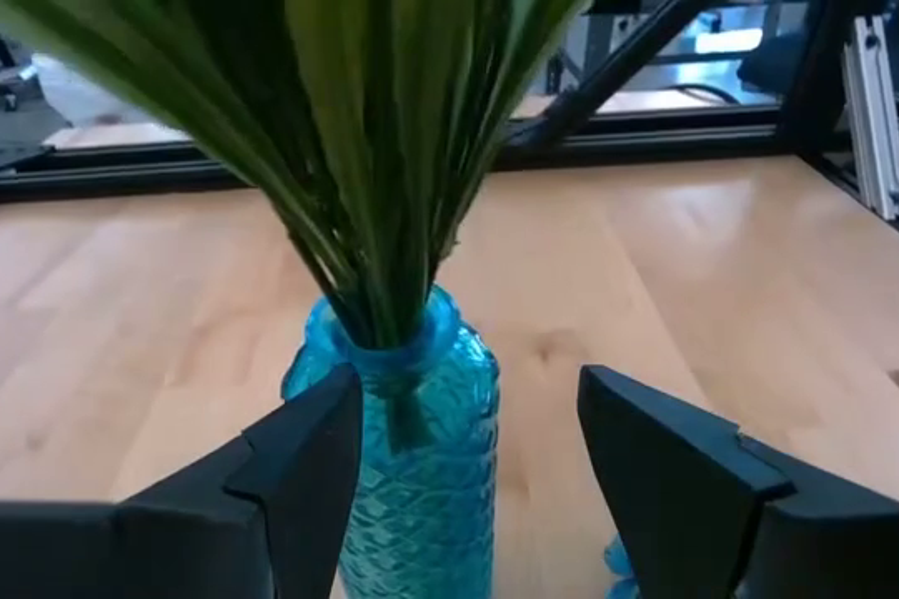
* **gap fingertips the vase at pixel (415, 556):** 5.7 centimeters.
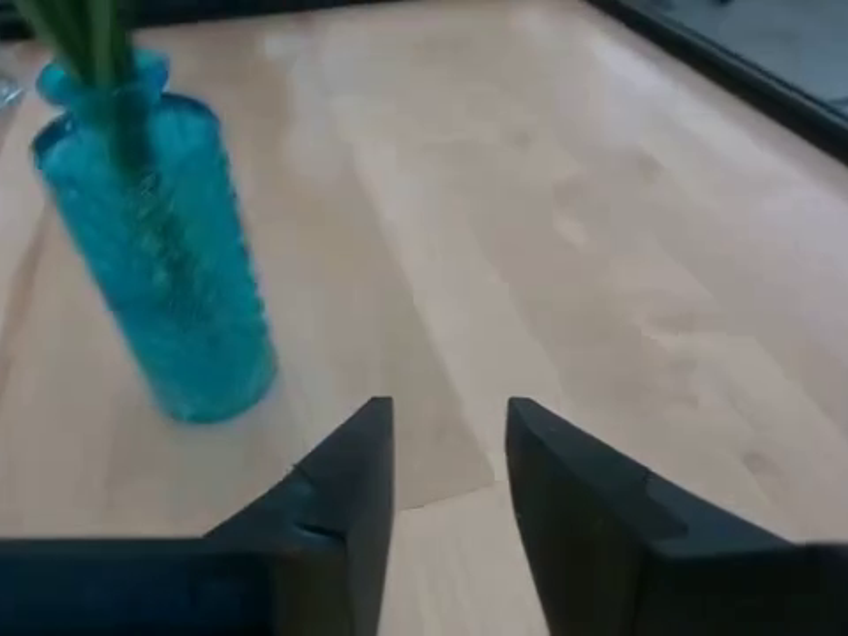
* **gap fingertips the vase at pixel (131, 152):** 12.2 centimeters.
